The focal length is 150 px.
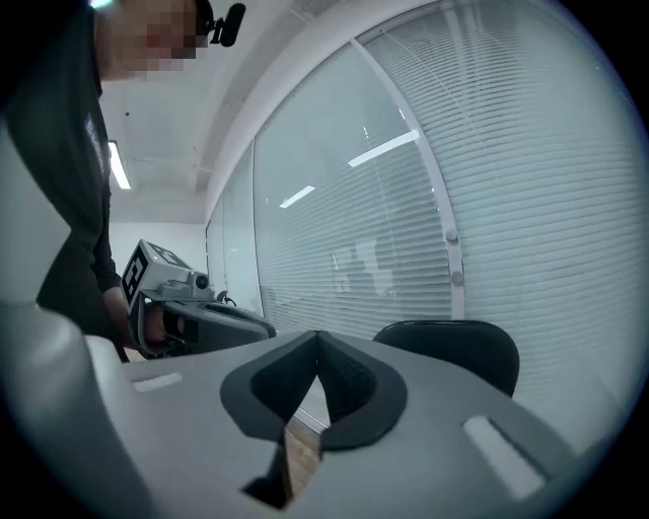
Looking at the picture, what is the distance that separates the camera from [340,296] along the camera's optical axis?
59.5cm

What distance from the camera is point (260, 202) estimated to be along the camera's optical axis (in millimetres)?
1052

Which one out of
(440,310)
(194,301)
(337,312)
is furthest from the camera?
(337,312)

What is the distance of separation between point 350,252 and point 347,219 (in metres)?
0.13

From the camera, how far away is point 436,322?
336mm

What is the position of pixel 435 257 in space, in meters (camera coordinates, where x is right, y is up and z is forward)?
(0.312, -0.002, 0.359)

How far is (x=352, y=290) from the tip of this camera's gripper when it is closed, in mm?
469

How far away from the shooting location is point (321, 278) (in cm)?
65.8

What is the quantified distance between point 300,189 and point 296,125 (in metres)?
0.47

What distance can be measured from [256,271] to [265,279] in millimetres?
160

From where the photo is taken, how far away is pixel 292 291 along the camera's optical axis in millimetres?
812

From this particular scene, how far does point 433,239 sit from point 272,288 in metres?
0.91

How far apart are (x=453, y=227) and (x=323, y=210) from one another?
1.565ft

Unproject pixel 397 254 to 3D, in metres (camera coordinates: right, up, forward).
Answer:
(0.232, 0.007, 0.437)

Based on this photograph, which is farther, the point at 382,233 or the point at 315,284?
the point at 315,284

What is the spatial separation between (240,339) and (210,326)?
2.4cm

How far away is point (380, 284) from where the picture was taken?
477mm

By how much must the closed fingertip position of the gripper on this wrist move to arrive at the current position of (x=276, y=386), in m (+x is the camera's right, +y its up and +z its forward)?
(-0.017, -0.015, -0.042)

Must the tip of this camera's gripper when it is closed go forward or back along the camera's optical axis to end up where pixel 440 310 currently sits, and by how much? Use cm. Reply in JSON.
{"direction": "forward", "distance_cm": 24.1}

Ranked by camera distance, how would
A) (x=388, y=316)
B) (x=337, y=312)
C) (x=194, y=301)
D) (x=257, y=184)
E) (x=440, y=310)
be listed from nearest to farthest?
(x=194, y=301) → (x=440, y=310) → (x=388, y=316) → (x=337, y=312) → (x=257, y=184)

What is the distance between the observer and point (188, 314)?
3.49 inches

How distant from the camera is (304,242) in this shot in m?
0.73

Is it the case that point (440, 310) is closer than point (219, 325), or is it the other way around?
point (219, 325)

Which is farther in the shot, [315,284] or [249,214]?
[249,214]

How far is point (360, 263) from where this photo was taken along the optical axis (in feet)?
1.73

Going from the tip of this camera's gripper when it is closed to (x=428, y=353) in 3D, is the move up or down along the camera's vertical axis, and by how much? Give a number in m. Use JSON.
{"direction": "down", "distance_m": 0.201}

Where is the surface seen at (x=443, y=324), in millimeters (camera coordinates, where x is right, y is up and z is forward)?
(322, -178, 318)
